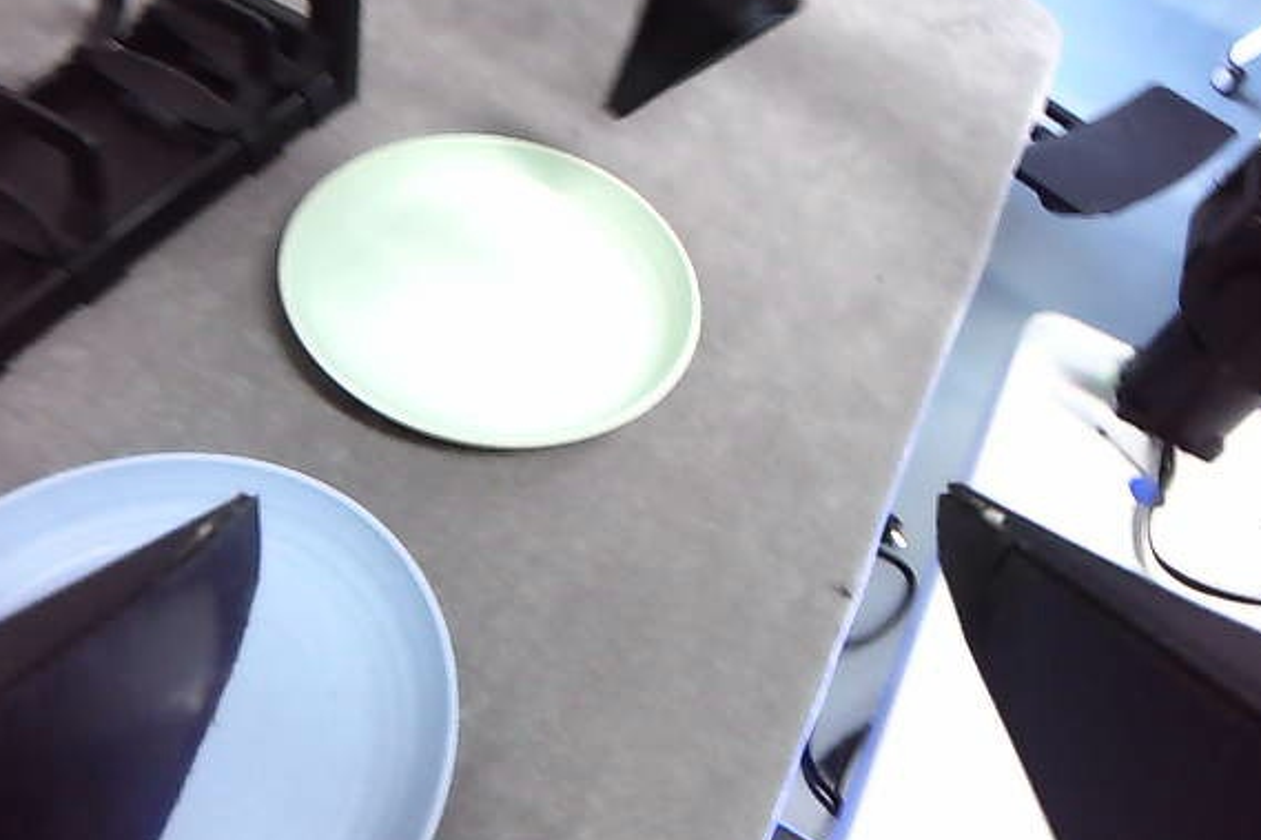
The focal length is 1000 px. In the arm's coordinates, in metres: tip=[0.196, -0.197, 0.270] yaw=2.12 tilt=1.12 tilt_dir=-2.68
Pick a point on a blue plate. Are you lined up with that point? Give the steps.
Blue plate: pixel (353, 677)
Spot straight below the gripper: below the picture
Gap right in the picture ≈ -0.048 m
Gap up in the picture ≈ 0.086 m
Picture right, in the arm's axes = (cos(yaw), sin(yaw)) = (cos(2.12), sin(2.12)) = (-0.522, 0.853)
Picture up, in the arm's axes = (-sin(yaw), cos(yaw)) = (-0.853, -0.522)
Move = gap right * picture right + gap up * picture up = -0.048 * (-0.522, 0.853) + 0.086 * (-0.853, -0.522) = (-0.048, -0.086) m
New position = tip + move = (0.196, -0.197) + (-0.048, -0.086) = (0.148, -0.283) m
Distance to move = sqrt((-0.048)^2 + (-0.086)^2) = 0.098 m
Lined up (within 0.02 m)? 0.098 >= 0.02, so no
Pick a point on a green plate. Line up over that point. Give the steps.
Green plate: pixel (486, 287)
Spot straight below the gripper: below the picture
Gap right in the picture ≈ -0.016 m
Gap up in the picture ≈ 0.288 m
Picture right, in the arm's axes = (cos(yaw), sin(yaw)) = (cos(2.12), sin(2.12)) = (-0.522, 0.853)
Picture up, in the arm's axes = (-sin(yaw), cos(yaw)) = (-0.853, -0.522)
Move = gap right * picture right + gap up * picture up = -0.016 * (-0.522, 0.853) + 0.288 * (-0.853, -0.522) = (-0.237, -0.164) m
New position = tip + move = (0.196, -0.197) + (-0.237, -0.164) = (-0.041, -0.361) m
Distance to move = sqrt((-0.237)^2 + (-0.164)^2) = 0.288 m
Lined up to begin with (within 0.02 m)? 0.288 >= 0.02, so no
